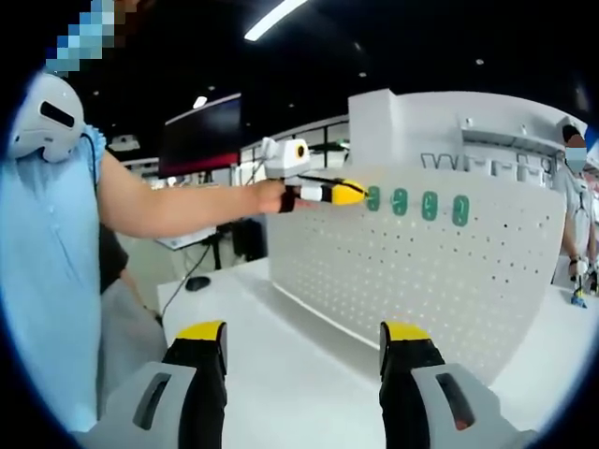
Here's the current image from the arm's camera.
(1) At what distance from the camera does the white table at pixel x=281, y=374 appear?
Solution: 12.0 inches
(2) Distance of the mounting plate at pixel x=421, y=271 from the lens?
Solution: 11.0 inches
(3) Assess if the spot at pixel x=435, y=212 is at a larger distance from the camera than the spot at pixel x=343, y=132.
Solution: no
(4) How far do you reckon the mounting plate at pixel x=421, y=271 is from the spot at pixel x=435, y=212?
Solution: 3.9 inches
(5) How far from the camera would you say the spot at pixel x=359, y=130 is?
Solution: 102.5 inches
